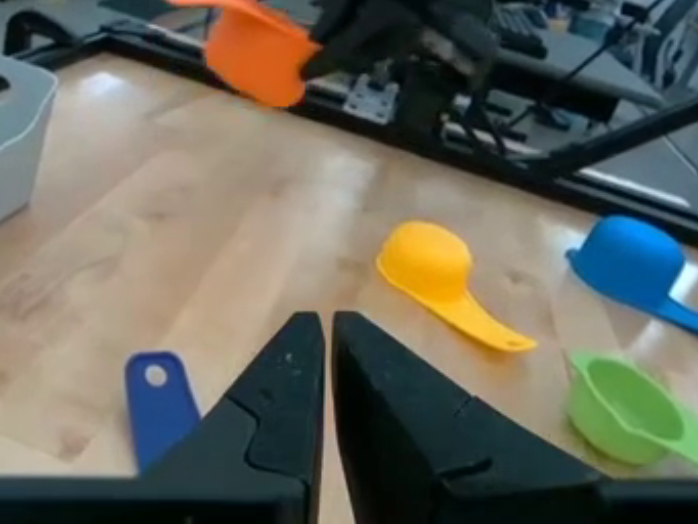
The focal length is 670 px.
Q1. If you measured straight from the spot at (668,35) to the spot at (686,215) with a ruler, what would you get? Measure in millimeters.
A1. 4597 millimeters

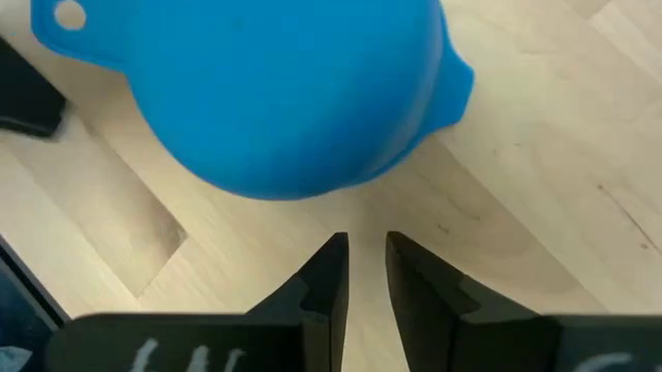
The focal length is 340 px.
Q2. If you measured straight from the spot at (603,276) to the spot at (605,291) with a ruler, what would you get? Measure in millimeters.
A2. 5 millimeters

